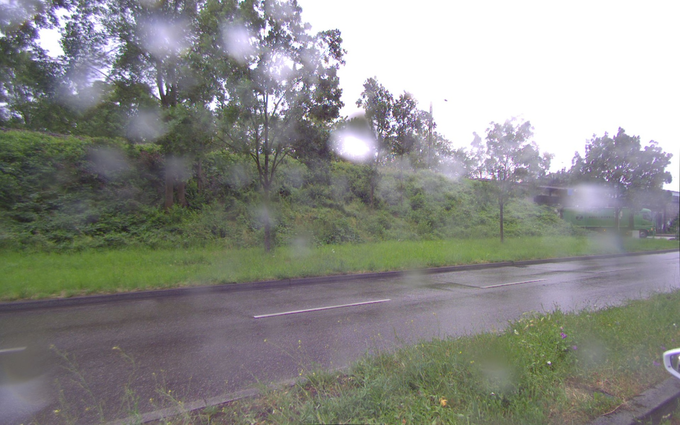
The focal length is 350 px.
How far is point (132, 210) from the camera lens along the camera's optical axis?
1584 centimetres

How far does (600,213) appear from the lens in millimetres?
45609

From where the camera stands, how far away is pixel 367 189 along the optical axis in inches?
967

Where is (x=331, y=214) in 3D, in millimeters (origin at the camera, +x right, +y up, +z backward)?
(-650, 64, -20920)

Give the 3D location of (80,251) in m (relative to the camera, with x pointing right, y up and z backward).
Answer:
(-8.80, -1.19, -11.72)

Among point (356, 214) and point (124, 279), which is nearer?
point (124, 279)

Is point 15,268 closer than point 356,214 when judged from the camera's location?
Yes

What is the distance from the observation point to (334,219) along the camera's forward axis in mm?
18219

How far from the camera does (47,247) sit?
1219 cm

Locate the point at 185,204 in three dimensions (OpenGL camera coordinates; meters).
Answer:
(-8.04, 0.50, -17.78)

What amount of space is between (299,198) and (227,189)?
4.29m

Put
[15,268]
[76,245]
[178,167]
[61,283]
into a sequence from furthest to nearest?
[178,167] > [76,245] > [15,268] > [61,283]

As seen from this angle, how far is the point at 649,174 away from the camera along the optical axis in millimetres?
26117

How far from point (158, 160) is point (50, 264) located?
11.6m

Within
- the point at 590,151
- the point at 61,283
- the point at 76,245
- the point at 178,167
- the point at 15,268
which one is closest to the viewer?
the point at 61,283

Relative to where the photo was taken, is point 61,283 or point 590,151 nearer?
point 61,283

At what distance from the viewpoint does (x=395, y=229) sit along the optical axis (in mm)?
21218

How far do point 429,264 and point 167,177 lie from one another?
1313cm

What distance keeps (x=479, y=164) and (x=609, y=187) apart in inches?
622

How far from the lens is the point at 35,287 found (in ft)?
24.4

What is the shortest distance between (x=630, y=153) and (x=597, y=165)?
2416mm

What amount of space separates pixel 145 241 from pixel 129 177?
591 centimetres

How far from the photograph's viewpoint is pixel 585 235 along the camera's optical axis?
28.0 metres
